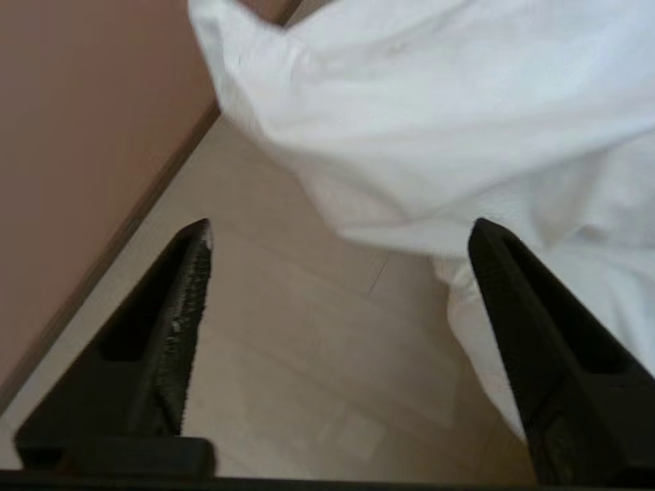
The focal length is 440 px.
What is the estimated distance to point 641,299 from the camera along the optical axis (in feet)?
1.057

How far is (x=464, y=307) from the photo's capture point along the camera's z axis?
0.347 metres

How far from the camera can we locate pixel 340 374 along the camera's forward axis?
87.2 cm

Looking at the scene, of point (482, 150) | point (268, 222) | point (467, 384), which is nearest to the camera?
point (482, 150)

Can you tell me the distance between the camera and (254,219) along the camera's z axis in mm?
1034

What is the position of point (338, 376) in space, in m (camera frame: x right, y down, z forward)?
(0.021, 0.255, 0.870)

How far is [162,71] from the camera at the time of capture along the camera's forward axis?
951 mm

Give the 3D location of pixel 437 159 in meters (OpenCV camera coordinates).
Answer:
(0.063, -0.050, 0.262)

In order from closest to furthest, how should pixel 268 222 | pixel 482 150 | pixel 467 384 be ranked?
pixel 482 150 < pixel 467 384 < pixel 268 222

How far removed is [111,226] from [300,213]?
0.439m

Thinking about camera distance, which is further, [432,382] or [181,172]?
[181,172]

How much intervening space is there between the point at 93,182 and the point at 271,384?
559 millimetres

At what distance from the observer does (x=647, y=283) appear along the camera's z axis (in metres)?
0.313

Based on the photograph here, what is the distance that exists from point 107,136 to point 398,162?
0.815 meters

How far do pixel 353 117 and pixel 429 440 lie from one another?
69.0 cm

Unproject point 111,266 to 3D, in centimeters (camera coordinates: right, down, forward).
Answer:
(-51.8, 4.9, 103.8)

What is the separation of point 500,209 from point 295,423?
2.165ft

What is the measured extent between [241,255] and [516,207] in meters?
0.747

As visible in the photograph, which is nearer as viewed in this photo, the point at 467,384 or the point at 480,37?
the point at 480,37

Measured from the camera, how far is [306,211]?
1.023m

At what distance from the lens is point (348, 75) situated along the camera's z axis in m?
0.285

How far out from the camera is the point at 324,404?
0.854 metres

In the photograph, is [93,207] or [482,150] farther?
[93,207]
